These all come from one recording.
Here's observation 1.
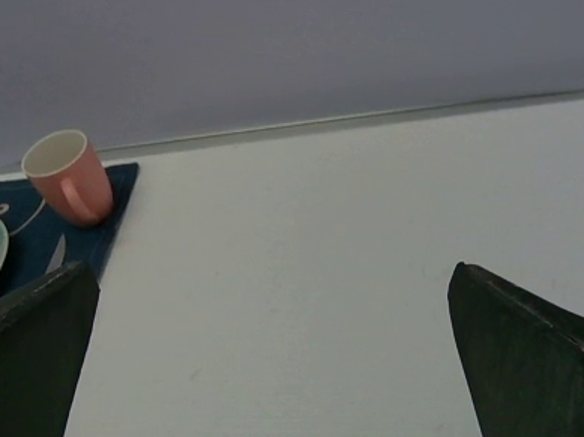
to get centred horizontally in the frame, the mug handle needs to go right.
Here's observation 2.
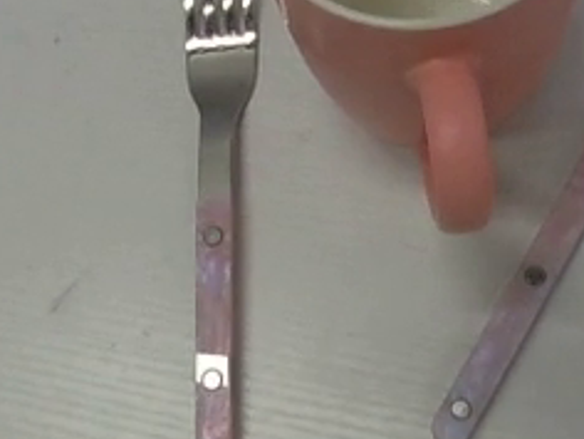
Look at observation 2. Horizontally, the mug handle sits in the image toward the right.
